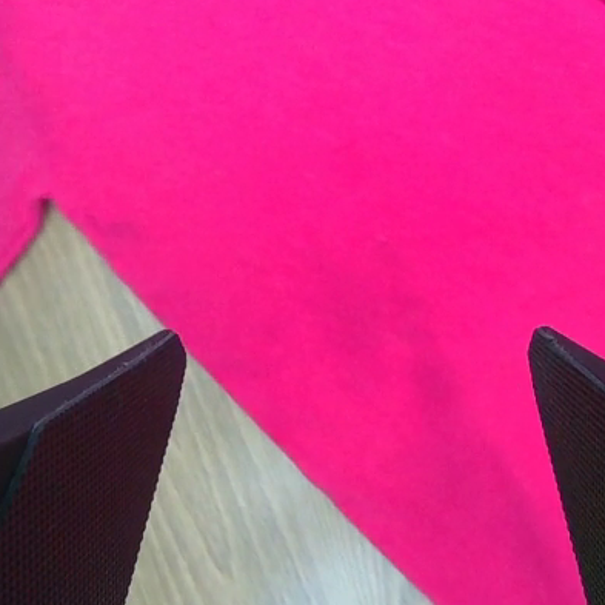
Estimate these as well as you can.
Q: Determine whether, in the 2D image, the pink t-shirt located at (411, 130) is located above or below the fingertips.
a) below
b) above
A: b) above
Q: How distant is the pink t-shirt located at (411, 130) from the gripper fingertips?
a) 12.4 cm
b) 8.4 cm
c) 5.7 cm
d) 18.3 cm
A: d) 18.3 cm
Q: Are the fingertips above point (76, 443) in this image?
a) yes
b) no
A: a) yes
